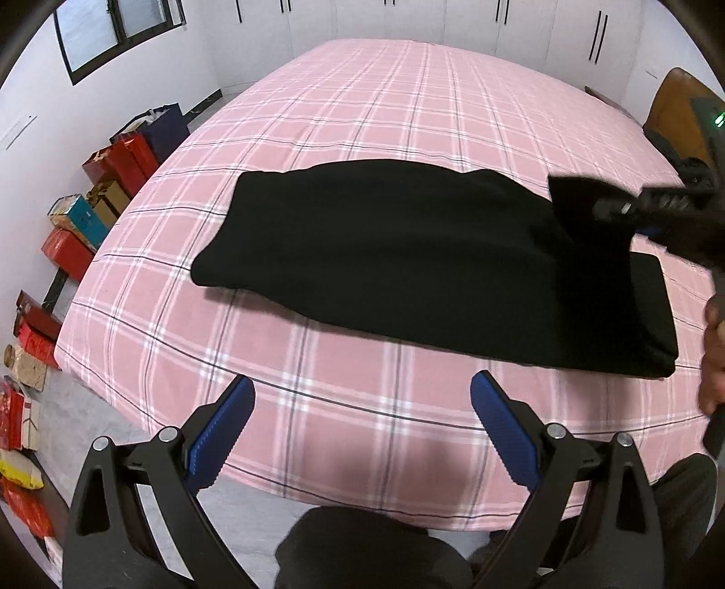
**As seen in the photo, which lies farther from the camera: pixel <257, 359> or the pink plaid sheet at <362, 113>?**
The pink plaid sheet at <362, 113>

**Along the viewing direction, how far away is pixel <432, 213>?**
291 millimeters

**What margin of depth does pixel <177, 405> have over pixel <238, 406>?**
116 millimeters

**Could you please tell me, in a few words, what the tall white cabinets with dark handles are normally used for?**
Storing belongings

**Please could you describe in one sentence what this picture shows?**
A robot's gripper with blue pads is in front of a black garment laid on a pink plaid cloth, with another robotic arm at the right, boxes and bags along the left wall, and white cabinets at the back.

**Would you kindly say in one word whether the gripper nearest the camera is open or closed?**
Open

